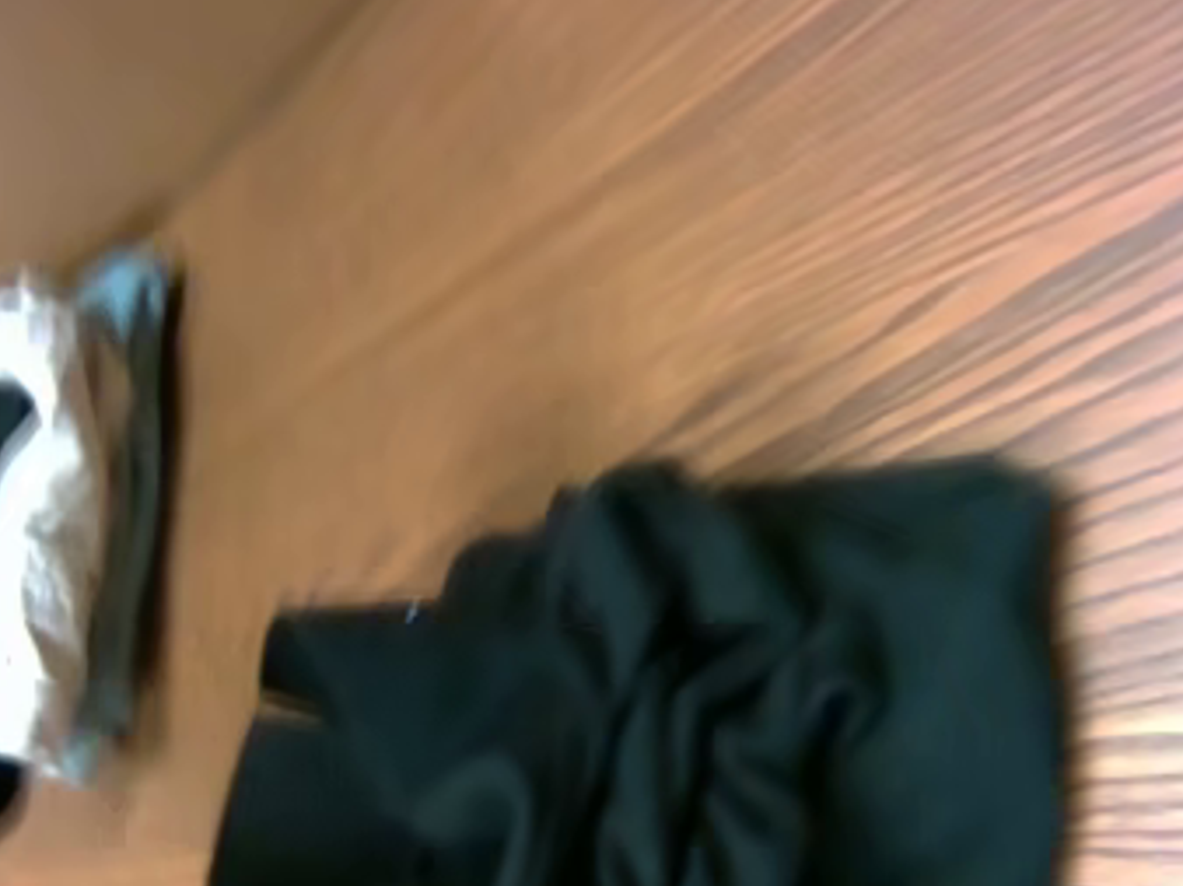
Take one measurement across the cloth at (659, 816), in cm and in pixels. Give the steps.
Physical size ≈ 24.0 cm
Endpoints: (221, 838), (1063, 797)
Size in the image = √((1063 − 221)² + (838 − 797)²) = 843 px
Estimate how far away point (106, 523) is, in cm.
62.6
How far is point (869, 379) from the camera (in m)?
0.320
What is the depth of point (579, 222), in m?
0.413
